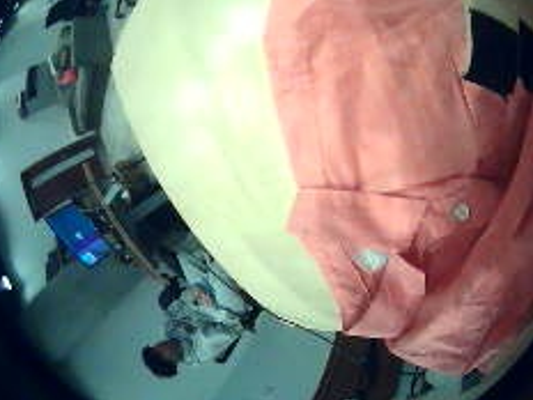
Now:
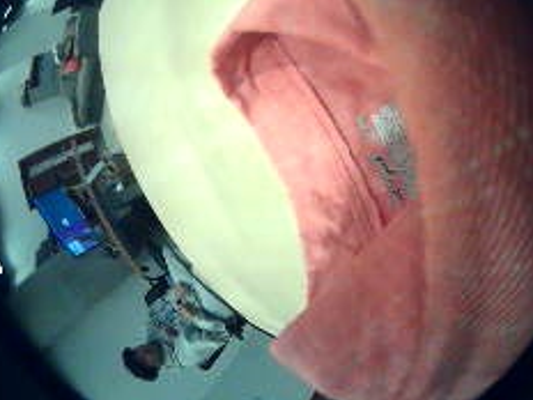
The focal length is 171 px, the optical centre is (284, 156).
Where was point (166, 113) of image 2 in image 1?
[234, 205]
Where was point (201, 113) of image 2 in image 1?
[264, 214]
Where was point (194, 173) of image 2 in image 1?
[254, 237]
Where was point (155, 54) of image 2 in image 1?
[219, 168]
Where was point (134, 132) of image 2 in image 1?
[194, 201]
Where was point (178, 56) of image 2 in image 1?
[245, 181]
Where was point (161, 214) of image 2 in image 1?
[214, 249]
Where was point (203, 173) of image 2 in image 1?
[262, 238]
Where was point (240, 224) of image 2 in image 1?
[283, 261]
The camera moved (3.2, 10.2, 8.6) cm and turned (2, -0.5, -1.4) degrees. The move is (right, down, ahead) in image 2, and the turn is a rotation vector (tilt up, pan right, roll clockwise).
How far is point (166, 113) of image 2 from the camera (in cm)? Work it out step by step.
Match in image 1: (234, 205)
Lens distortion: too large to triangulate
Estimated depth: about 11.9 cm
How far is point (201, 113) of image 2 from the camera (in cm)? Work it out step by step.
Match in image 1: (264, 214)
Lens distortion: too large to triangulate
Estimated depth: about 10.4 cm
